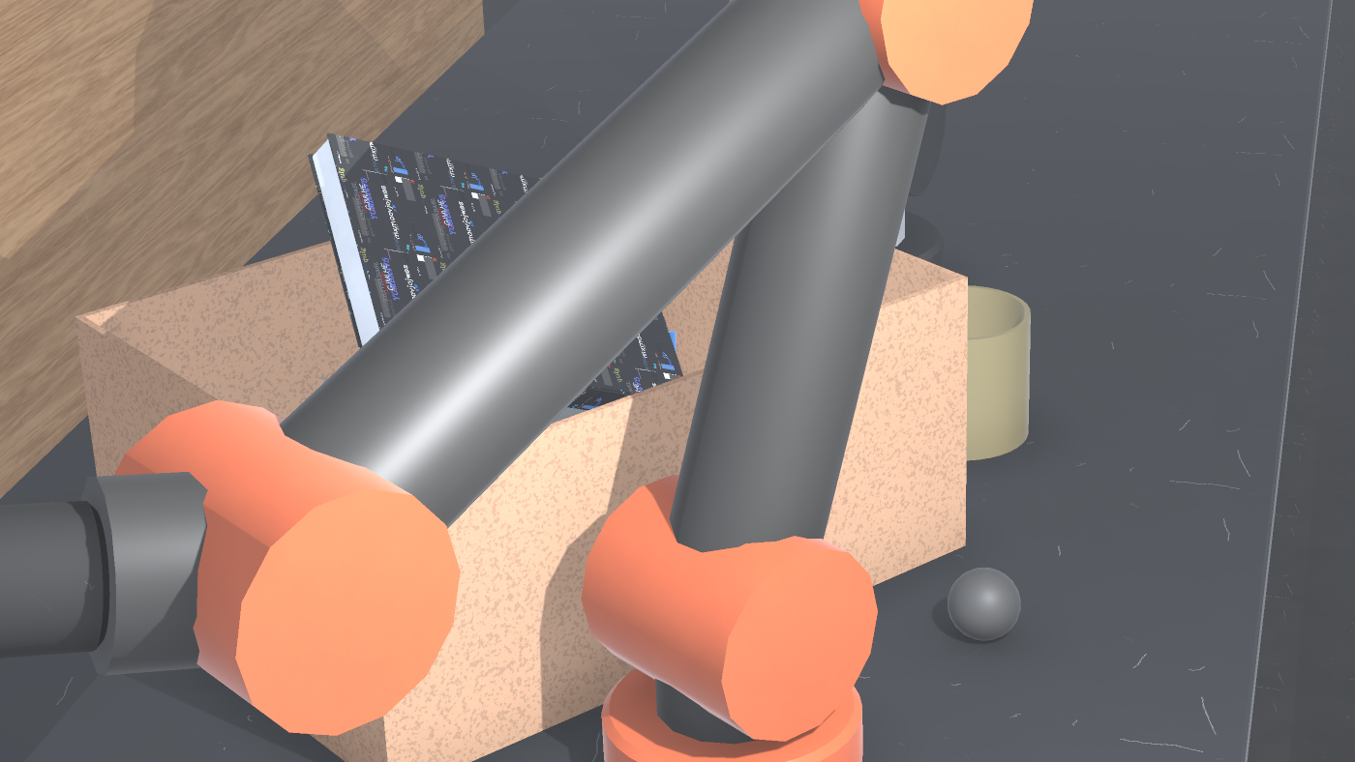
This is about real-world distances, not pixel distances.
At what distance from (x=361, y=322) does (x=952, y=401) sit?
0.347 m

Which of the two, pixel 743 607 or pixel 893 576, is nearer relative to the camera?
pixel 743 607

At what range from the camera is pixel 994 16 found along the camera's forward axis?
1253 millimetres

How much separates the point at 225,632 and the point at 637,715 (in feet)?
1.293

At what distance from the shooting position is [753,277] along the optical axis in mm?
1277

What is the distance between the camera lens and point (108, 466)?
152.8 centimetres

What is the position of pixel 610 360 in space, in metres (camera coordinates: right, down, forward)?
(-0.028, -0.009, 1.141)

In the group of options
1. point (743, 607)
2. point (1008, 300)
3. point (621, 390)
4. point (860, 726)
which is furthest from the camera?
point (1008, 300)

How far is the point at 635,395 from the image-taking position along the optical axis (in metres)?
1.381

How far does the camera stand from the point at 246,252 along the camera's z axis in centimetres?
240.1

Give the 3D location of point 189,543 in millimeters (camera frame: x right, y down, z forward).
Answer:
(-183, 61, 1011)

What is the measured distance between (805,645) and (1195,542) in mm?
365

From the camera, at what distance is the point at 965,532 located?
157.6 centimetres

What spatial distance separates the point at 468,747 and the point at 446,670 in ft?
0.166

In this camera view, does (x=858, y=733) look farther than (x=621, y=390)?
No

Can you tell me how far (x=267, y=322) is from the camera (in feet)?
5.192

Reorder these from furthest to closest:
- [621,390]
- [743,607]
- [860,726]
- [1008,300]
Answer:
[1008,300] → [621,390] → [860,726] → [743,607]

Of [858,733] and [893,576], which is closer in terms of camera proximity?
[858,733]

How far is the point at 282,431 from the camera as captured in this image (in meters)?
1.063

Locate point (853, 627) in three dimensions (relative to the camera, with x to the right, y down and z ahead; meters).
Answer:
(0.086, 0.121, 1.321)

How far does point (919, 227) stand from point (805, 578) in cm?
70.5

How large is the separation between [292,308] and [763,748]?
1.447ft

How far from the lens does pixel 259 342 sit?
158.4 centimetres
